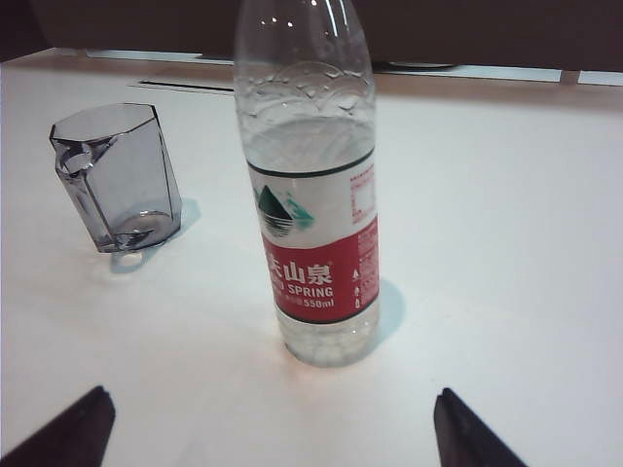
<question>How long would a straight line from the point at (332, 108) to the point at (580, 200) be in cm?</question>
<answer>Approx. 29.4 centimeters</answer>
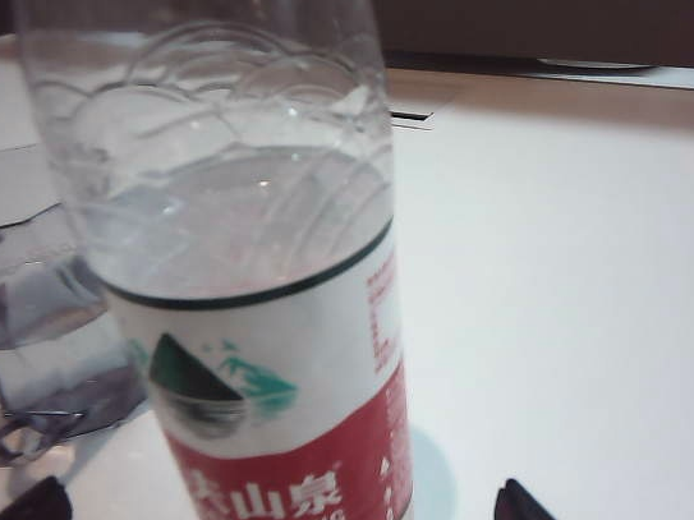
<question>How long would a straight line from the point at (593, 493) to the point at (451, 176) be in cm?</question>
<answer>Approx. 25.5 centimeters</answer>
